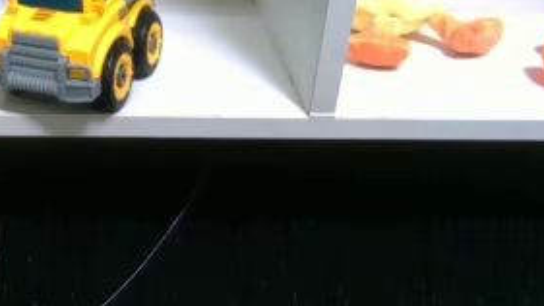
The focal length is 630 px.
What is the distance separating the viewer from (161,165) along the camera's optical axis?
0.426 m

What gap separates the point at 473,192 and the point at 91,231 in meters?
0.251

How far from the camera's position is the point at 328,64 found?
29.6cm

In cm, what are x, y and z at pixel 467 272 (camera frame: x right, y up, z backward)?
(10.6, -6.7, -37.1)

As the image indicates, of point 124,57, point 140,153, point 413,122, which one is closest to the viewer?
point 124,57

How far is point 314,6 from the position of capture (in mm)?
304

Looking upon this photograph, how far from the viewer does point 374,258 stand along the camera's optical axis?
0.371 metres

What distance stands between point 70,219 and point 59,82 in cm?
13.2

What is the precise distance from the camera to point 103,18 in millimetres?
265

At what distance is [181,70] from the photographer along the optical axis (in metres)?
0.332

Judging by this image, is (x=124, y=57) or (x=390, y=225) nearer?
(x=124, y=57)

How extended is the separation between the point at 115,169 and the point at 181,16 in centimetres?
10.9

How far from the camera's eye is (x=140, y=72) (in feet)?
1.033

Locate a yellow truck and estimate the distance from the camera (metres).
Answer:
[72,16], 0.259 metres

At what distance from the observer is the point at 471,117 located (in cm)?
32.0

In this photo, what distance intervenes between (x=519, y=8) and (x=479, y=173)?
11.4 cm

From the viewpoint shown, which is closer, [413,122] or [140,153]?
[413,122]

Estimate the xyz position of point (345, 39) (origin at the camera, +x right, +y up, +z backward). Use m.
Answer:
(0.031, 0.050, -0.293)
